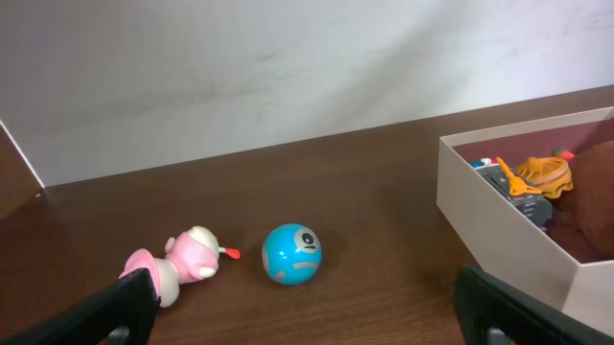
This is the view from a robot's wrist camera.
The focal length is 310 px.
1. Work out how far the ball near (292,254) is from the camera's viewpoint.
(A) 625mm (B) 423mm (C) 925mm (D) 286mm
D
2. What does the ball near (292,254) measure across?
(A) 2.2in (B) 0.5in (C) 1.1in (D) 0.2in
A
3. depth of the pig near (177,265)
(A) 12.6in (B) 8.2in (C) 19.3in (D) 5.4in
A
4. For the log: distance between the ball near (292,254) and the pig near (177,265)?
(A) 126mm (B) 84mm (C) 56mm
A
